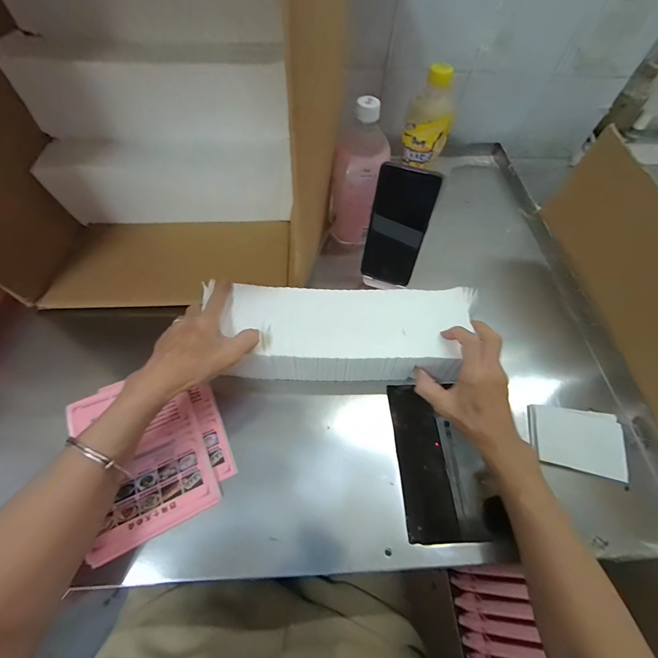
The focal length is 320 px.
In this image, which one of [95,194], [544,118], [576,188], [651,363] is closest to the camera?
[95,194]

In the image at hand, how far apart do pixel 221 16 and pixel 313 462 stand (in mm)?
803

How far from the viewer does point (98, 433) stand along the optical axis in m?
0.275

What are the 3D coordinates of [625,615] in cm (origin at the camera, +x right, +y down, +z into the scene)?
(23.8, 23.0, 25.7)

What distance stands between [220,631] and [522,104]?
3.229ft

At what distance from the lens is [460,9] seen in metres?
0.486

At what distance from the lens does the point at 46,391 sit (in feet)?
1.981

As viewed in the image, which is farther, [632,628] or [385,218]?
[385,218]

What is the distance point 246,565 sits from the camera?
17.09 inches

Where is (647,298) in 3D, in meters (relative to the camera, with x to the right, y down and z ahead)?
(0.603, -0.059, 0.605)

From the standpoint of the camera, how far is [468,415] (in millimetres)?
340

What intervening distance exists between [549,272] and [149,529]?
64.8 cm

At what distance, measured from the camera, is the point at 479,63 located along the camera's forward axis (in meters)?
0.546

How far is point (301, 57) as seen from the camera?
24.1 centimetres

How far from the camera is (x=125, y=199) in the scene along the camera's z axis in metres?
0.522

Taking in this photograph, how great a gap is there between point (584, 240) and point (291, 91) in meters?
0.772

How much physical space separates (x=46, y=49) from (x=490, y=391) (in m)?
0.745

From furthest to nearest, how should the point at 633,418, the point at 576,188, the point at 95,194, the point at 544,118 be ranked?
the point at 576,188
the point at 544,118
the point at 95,194
the point at 633,418

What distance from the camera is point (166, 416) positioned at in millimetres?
372

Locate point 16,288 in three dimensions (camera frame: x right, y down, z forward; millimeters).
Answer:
(-408, -53, 418)

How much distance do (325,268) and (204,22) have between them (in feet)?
1.650

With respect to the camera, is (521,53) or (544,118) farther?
(544,118)

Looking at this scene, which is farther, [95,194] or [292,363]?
[95,194]
